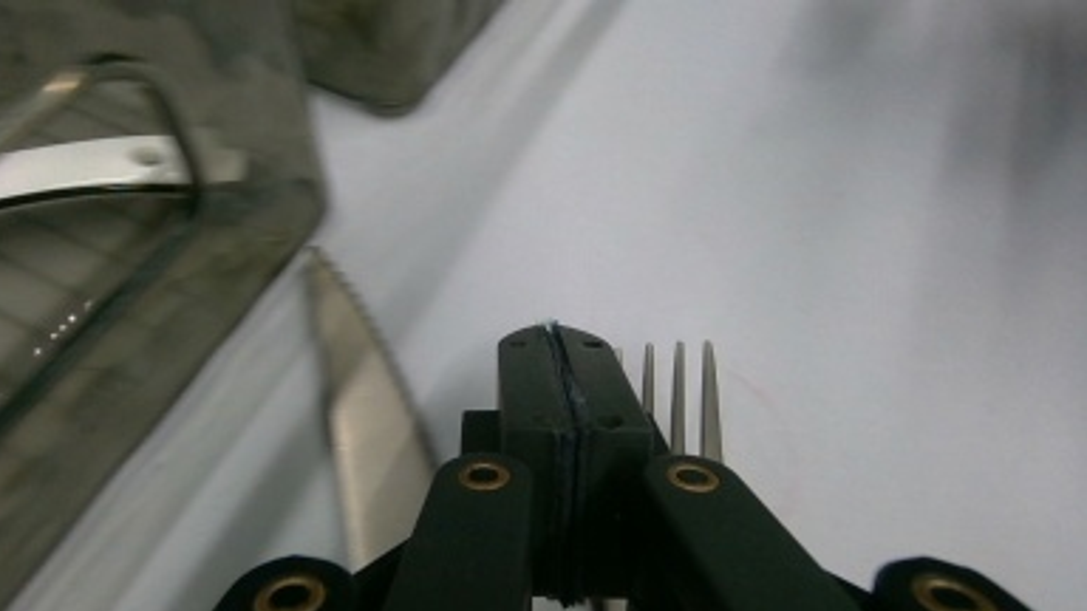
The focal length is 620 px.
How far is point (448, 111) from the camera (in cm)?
16.4
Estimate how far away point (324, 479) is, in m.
0.114
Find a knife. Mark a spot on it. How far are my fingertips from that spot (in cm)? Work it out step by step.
Where the fingertips would meet: pixel (548, 380), depth: about 11.4 cm
Knife: pixel (369, 425), depth: about 11.7 cm
Ahead = object depth - fingertip depth = 11.7 - 11.4 = 0.3 cm
Right of the fingertips: about -3.4 cm
Down from the fingertips: about 0.9 cm
Total distance = sqrt(ahead^2 + right^2 + down^2) = sqrt(0.3^2 + (-3.4)^2 + 0.9^2) = 3.5 cm
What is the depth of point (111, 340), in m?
0.094
